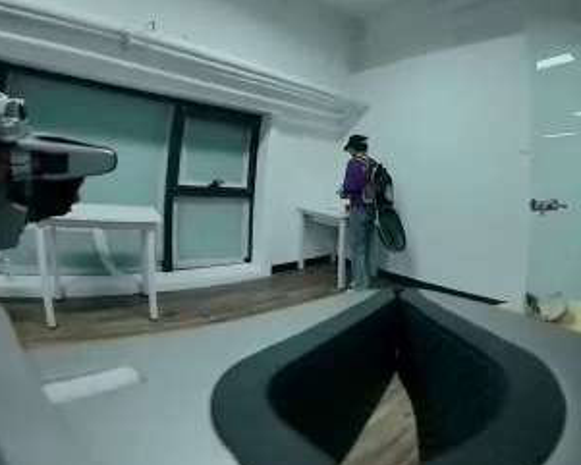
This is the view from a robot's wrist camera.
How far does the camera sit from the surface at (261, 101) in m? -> approx. 2.90 m
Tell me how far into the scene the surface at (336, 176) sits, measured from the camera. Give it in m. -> approx. 3.69 m
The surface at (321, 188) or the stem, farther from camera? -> not visible
